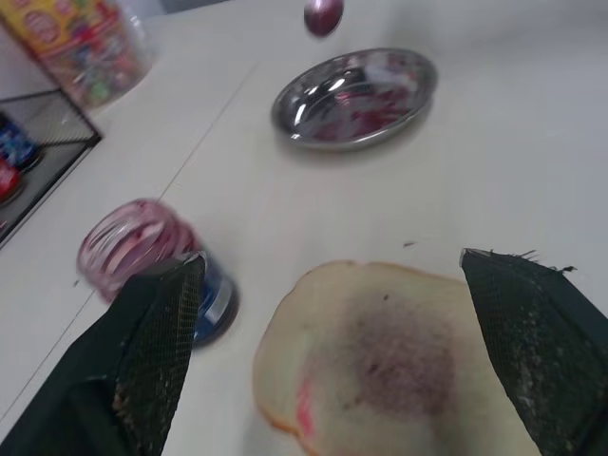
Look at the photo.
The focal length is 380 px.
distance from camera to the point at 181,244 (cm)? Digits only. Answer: 19.4
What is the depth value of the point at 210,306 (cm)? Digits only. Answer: 21.6
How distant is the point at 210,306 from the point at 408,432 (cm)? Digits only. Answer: 12.1
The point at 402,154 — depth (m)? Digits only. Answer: 0.288
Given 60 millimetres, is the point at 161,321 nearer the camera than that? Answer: no
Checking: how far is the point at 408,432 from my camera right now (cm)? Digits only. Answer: 15.9
